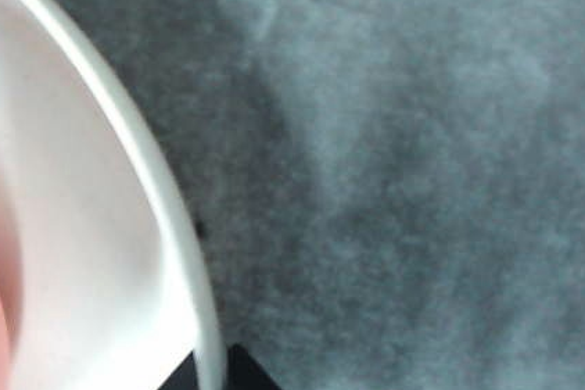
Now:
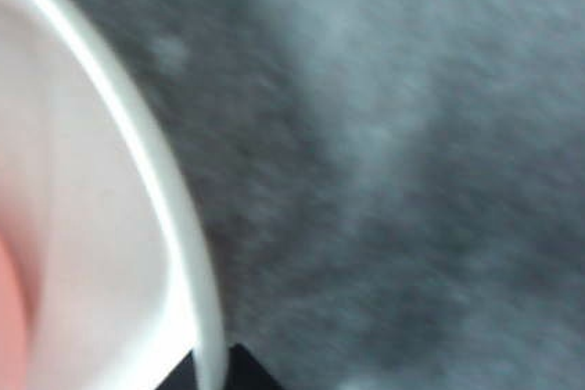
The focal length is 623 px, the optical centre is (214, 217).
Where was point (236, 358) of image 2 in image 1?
on the gripper
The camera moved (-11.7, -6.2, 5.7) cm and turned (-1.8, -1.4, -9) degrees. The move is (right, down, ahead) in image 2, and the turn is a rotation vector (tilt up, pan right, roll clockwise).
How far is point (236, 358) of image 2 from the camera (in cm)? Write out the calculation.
Match in image 1: it moves with the camera, so can't triangulate
Estimated depth: about 11.5 cm
